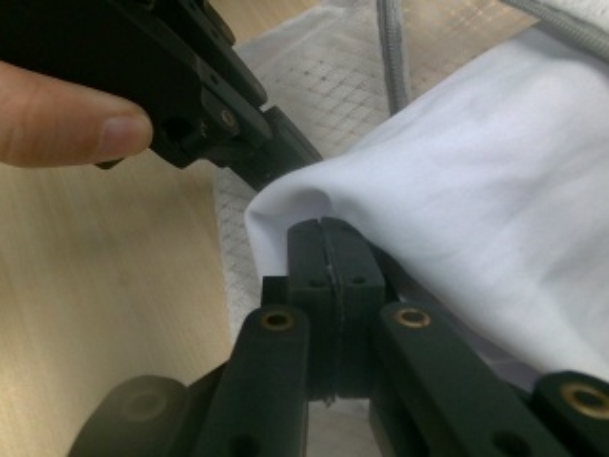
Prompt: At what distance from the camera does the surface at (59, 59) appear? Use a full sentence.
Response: By my estimate, the surface at (59, 59) is 3.2 inches from the camera.

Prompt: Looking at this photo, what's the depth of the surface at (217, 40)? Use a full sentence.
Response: The distance from the camera to the surface at (217, 40) is 5.0 inches.

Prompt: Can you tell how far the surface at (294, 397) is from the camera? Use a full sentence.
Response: Along the camera's viewing axis, the surface at (294, 397) is 2.1 inches out.

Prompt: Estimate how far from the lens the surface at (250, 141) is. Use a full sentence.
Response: The camera is separated from the surface at (250, 141) by 4.7 inches.

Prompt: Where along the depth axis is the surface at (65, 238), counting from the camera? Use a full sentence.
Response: The z-distance from the camera to the surface at (65, 238) is 6.9 inches.

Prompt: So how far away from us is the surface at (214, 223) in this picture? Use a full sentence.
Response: In this image, the depth of the surface at (214, 223) is roughly 6.9 inches.

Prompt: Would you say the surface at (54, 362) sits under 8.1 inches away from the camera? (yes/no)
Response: yes

